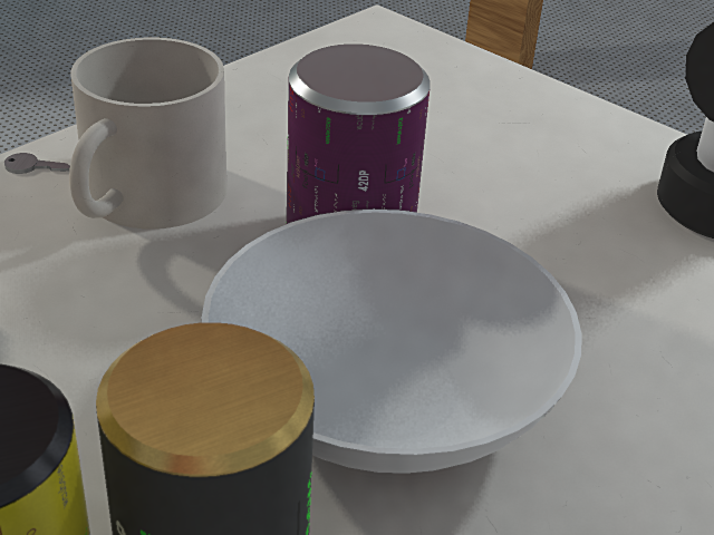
Operator: Verify: the bowl at (406,333) has smaller depth from the camera than pixel (688,162).
Robot: yes
Operator: Range to the mug at (148,142)?
Robot: ~59.2 cm
Operator: Depth ordering question: the can at (355,130) in front of the key at (31,164) relative to the camera?
Robot: yes
Operator: Where along the depth axis is pixel (81,149), counting from the camera?
Robot: ~56.9 cm
Operator: how far is it the key at (31,164) to pixel (392,401)
Robot: ~29.7 cm
Operator: Estimate the distance between the camera and pixel (394,371).
Robot: ~53.4 cm
Operator: Pixel (196,1): less than 600 cm from camera?
Robot: yes
